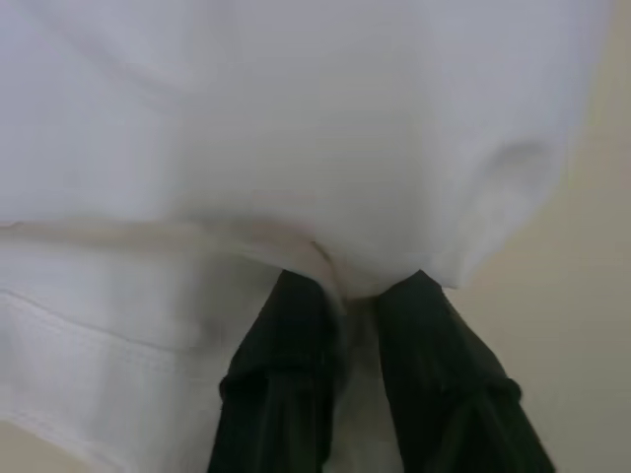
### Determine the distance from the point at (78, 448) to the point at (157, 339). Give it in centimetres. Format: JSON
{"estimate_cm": 3.8}

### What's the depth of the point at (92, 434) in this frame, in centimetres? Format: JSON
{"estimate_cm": 10.0}

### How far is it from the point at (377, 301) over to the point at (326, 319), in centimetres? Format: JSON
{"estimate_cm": 0.9}

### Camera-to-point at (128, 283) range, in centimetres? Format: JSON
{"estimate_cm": 9.6}

